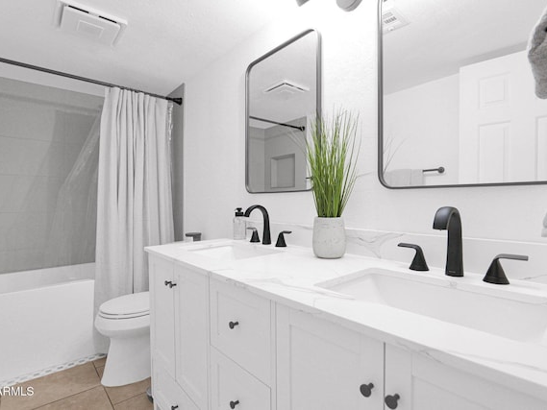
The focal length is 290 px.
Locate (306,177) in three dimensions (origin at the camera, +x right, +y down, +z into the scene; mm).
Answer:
(162, -138, 1462)

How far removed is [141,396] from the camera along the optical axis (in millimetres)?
1704

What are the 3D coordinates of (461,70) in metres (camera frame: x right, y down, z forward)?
(0.61, -0.44, 0.96)

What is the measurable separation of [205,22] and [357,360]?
187 centimetres

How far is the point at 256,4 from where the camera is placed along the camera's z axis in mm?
1566

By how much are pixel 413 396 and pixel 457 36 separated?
1.07 metres

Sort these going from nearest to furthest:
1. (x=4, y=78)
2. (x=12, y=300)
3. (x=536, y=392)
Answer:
(x=536, y=392) < (x=12, y=300) < (x=4, y=78)

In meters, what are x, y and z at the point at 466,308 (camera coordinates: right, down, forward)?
(0.52, 0.28, 0.80)

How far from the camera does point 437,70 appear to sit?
1.02m

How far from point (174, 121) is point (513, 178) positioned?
259 centimetres

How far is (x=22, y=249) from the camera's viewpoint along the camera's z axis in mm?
2433

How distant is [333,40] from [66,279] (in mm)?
2765

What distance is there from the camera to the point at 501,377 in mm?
397

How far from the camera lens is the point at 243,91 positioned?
1.89m

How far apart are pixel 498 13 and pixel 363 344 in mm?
1034

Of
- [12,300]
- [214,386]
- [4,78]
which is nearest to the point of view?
[214,386]

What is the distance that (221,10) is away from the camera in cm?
161

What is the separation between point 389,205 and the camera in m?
1.15

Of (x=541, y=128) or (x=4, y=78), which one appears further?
(x=4, y=78)

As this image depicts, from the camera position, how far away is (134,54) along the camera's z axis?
6.76 feet

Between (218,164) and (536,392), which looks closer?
(536,392)

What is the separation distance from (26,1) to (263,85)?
4.24 ft

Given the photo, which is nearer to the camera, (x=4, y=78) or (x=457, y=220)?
(x=457, y=220)
